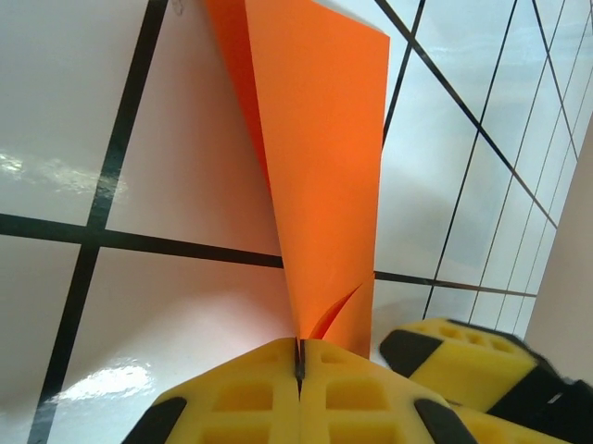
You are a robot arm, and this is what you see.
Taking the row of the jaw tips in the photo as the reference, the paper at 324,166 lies above it.
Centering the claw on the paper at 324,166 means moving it 0.009 m right and 0.034 m up.
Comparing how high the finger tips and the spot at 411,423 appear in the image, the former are higher.
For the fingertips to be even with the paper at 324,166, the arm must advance 0.053 m.
